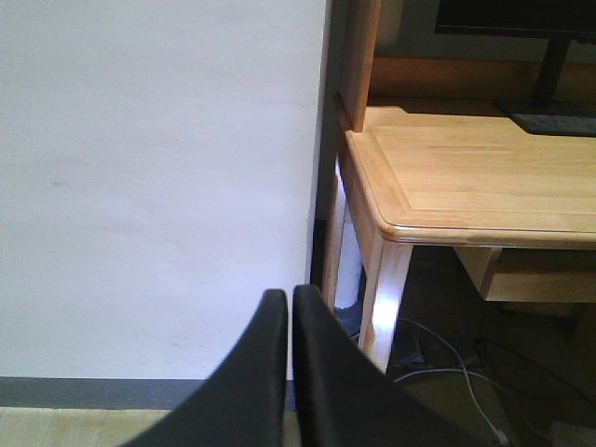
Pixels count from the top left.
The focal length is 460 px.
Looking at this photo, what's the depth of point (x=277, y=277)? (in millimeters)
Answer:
Estimated at 936 millimeters.
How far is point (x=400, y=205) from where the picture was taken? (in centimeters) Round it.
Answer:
Roughly 58 centimeters.
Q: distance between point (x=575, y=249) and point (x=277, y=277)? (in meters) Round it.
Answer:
I'd say 0.54 meters.
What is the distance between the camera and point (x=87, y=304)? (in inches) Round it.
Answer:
It's roughly 38 inches from the lens.
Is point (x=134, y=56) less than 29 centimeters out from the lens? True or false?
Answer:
False.
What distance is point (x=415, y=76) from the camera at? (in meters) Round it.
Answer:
About 0.96 meters.
